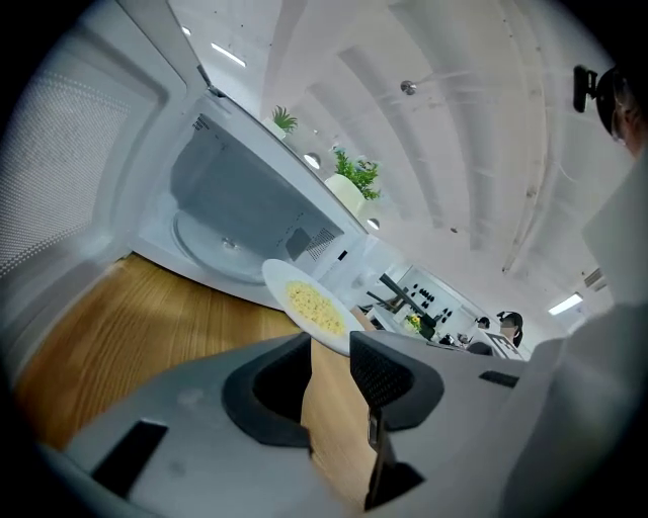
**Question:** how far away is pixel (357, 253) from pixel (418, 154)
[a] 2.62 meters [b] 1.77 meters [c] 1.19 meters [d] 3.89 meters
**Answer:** d

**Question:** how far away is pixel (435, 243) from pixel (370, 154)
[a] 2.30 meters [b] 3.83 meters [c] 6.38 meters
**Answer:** b

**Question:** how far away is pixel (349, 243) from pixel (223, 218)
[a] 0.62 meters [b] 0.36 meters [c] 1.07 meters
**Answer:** b

